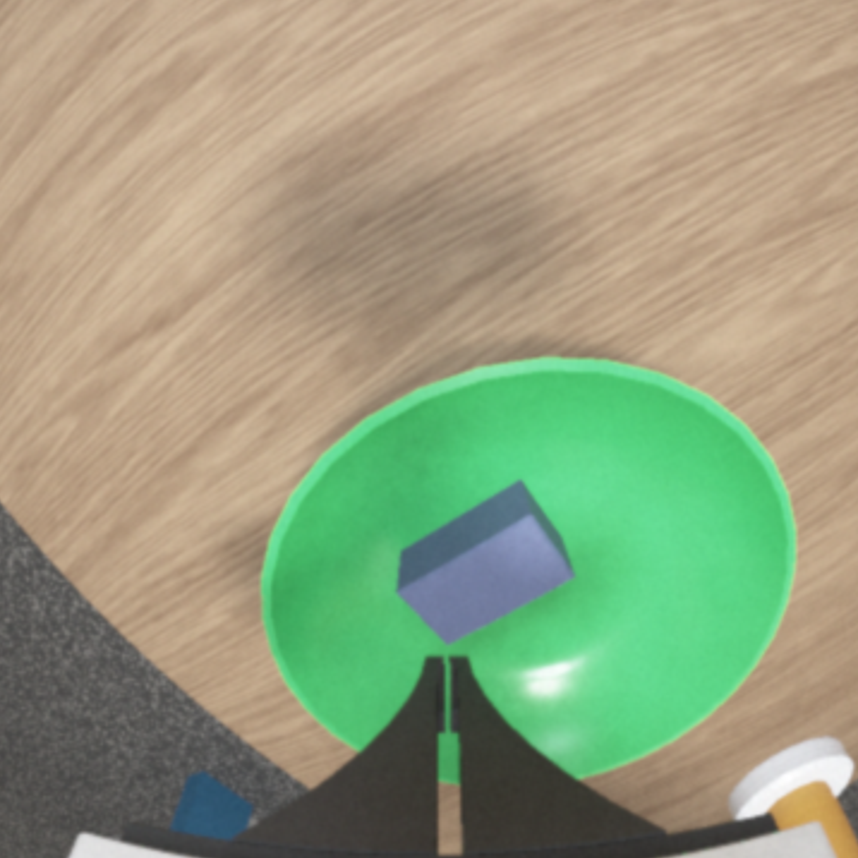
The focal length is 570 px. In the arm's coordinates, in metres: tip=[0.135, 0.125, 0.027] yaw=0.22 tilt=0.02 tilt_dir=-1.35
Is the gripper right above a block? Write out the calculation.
Block: at (482, 564)
Spot straight below the gripper: (444, 499)
Error right in the picture ≈ 0.011 m
Error up in the picture ≈ -0.009 m
Picture right, in the arm's axes = (cos(yaw), sin(yaw)) = (cos(0.22), sin(0.22)) = (0.976, 0.218)
Picture up, in the arm's axes = (-sin(yaw), cos(yaw)) = (-0.218, 0.976)
Move = error right · picture right + error up · picture up = 0.011 · (0.976, 0.218) + (-0.009) · (-0.218, 0.976) = (0.013, -0.006) m
Goal = tip + move = (0.135, 0.125) + (0.013, -0.006) = (0.148, 0.119) m
Length of the move = √(0.013² + (-0.006)²) = 0.014 m
Lined up (within 0.02 m)? 0.014 < 0.02, so yes
